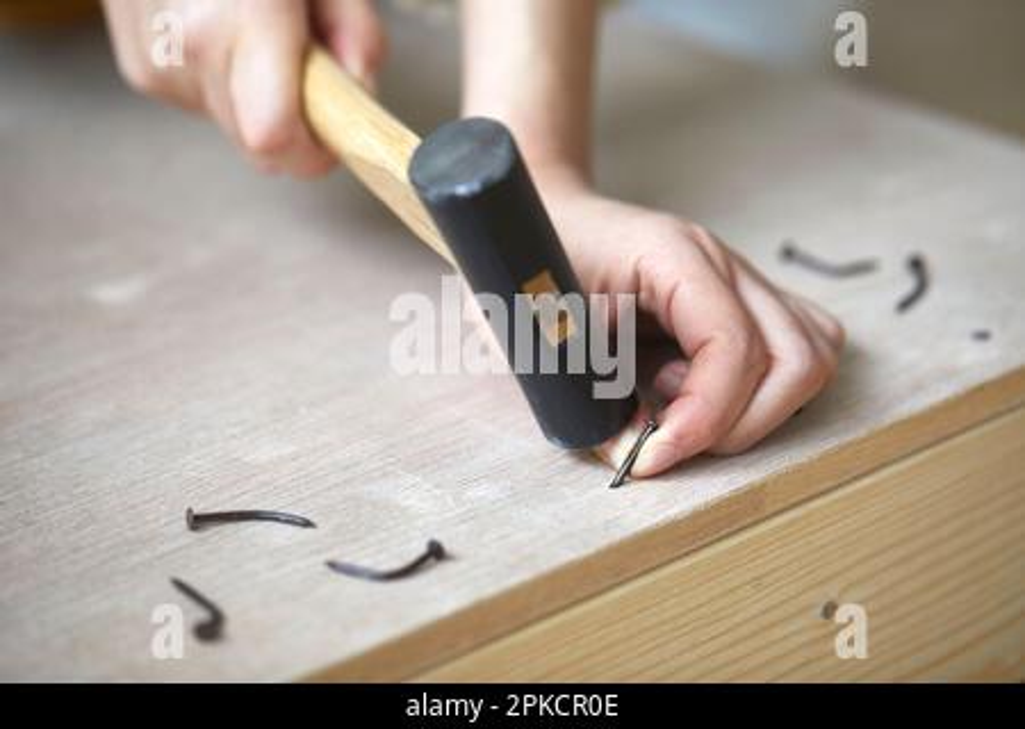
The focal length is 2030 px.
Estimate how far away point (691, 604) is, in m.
0.565
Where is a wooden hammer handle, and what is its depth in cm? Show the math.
Position in the image: (367, 142)
Opposite edges: (306, 58), (452, 263)
Size in the image = √((452 − 306)² + (263 − 58)²) = 252 px
Real size ≈ 7.8 cm
Distance from the camera = focal length × real size ÷ size in the image = 2030 × 7.8 ÷ 252 = 62.8 cm
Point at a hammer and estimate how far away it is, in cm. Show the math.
Position in the image: (477, 235)
Opposite edges: (317, 48), (622, 427)
Size in the image = √((622 − 317)² + (427 − 48)²) = 486 px
Real size ≈ 13.0 cm
Distance from the camera = focal length × real size ÷ size in the image = 2030 × 13.0 ÷ 486 = 54.3 cm
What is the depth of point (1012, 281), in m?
0.681
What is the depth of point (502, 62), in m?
0.704
